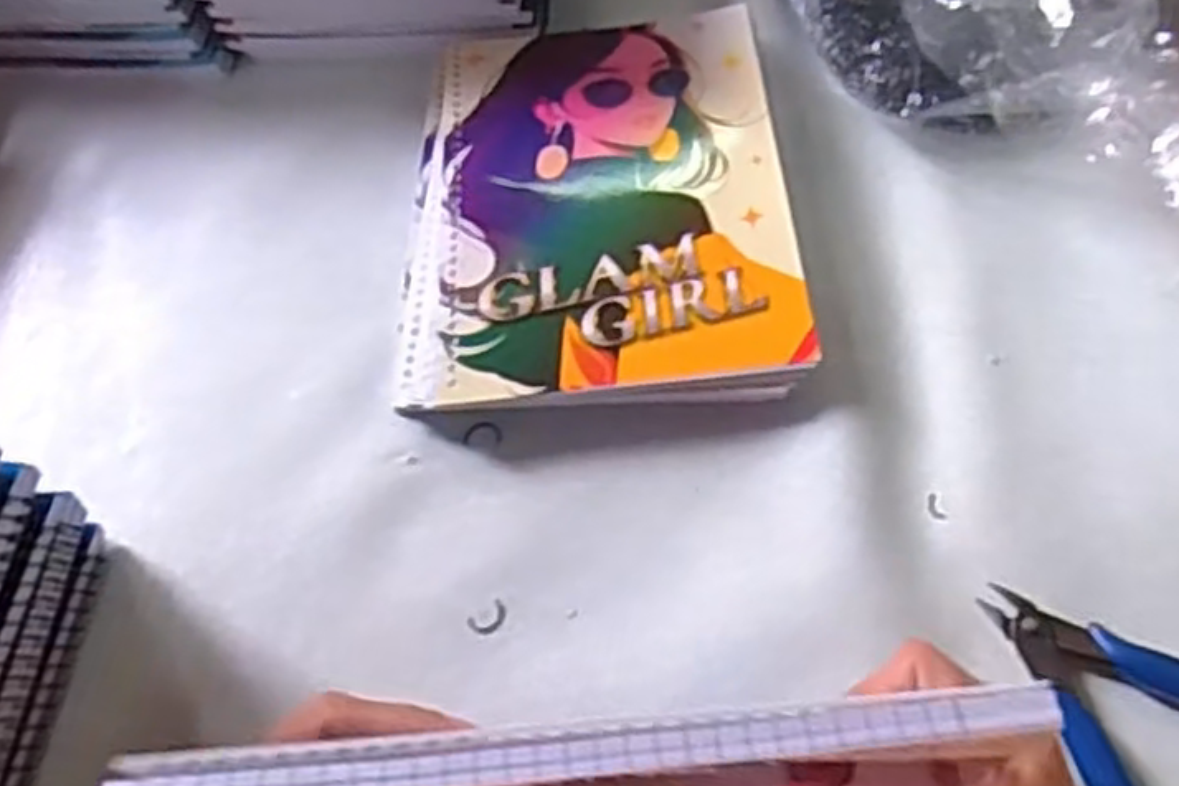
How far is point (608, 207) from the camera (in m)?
0.478
